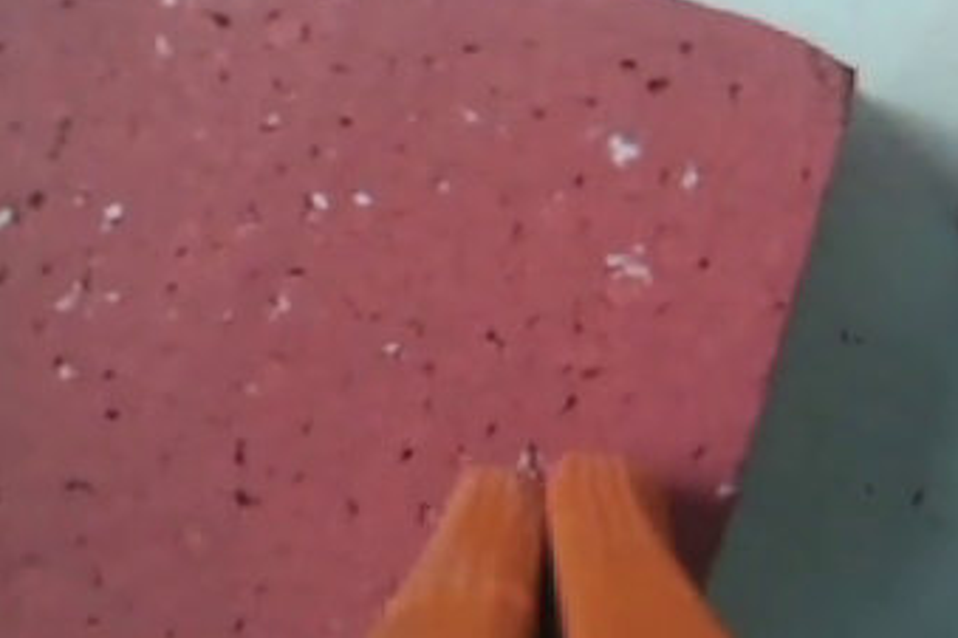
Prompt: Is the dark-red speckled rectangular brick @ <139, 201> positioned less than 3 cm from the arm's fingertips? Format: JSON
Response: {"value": false}

